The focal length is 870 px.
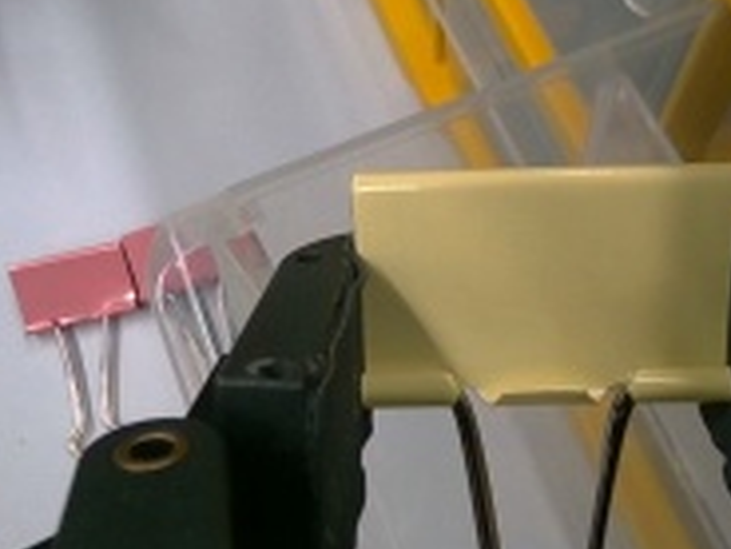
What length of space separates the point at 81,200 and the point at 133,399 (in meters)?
0.087

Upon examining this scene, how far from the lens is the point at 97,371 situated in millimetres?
333

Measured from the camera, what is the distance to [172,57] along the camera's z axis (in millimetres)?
383

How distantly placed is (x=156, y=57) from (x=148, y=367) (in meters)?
0.139

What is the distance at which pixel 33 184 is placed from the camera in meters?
0.365

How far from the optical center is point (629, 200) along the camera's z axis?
0.241ft

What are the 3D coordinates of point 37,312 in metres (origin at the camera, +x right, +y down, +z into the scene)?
(-0.118, 0.013, 0.330)

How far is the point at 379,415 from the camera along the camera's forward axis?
1.036 ft

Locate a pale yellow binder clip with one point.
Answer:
(542, 284)

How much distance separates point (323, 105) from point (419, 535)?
177 millimetres

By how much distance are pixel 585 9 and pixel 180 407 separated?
20.5cm

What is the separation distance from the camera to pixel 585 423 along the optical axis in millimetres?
297

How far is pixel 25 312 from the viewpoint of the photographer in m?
0.330

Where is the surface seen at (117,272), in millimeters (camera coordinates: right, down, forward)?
(-90, -1, 328)

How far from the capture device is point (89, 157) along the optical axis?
0.368m
